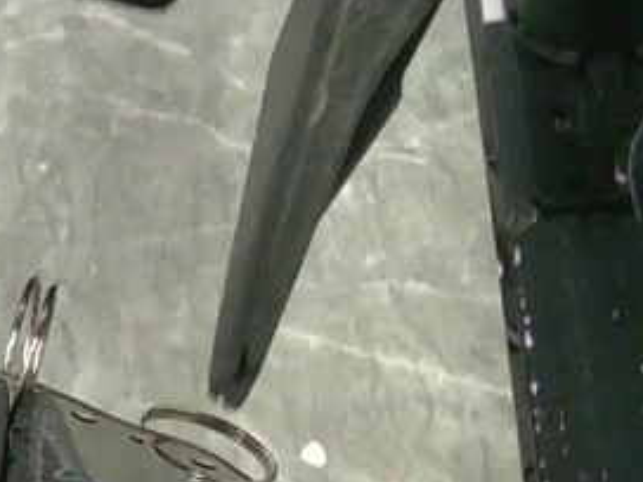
Query: What depth would a depth sensor at the camera report for the point at (365, 124)? Roughly is fine.
Result: about 14 centimetres
Query: Find the real distance, not the image one, between the point at (369, 228) and the point at (100, 353). Roughly is fine.
Result: about 13 centimetres
Query: From this vantage point, how far off is the point at (109, 31)? Roughly is fine.
Result: about 57 centimetres
Query: Measure the straight-line distance from the point at (152, 223) to the point at (471, 402). Roughly is fine.
Result: about 17 centimetres
Query: What distance separates the point at (369, 228) from the camera? Roughly is fine.
Result: about 46 centimetres
